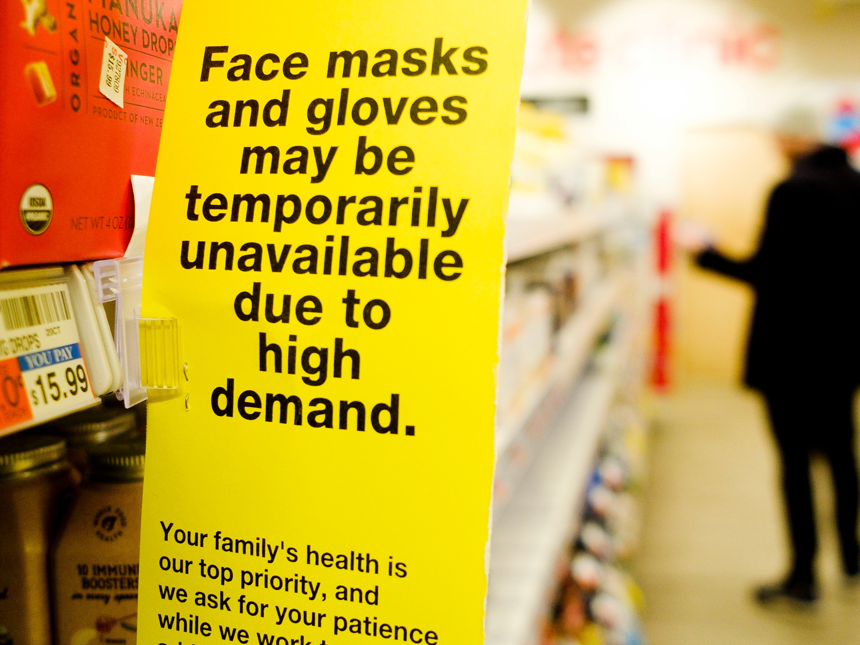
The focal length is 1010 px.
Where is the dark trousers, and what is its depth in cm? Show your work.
Pixel: (795, 448)
Opposite edges: (810, 390), (812, 579)
Apparent size = sqrt((812 - 810)**2 + (579 - 390)**2) = 189 px
Actual size ~ 68.4 cm
Distance from the camera = focal length * actual size / apparent size = 1010 * 68.4 / 189 = 365.5 cm
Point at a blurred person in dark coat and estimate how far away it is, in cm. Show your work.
Pixel: (810, 330)
Opposite edges: (810, 112), (810, 602)
Apparent size = 602 - 112 = 490 px
Actual size ~ 170.3 cm
Distance from the camera = focal length * actual size / apparent size = 1010 * 170.3 / 490 = 351.0 cm
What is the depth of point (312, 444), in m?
1.350
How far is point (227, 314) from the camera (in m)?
1.363
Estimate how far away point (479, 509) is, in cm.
130.7
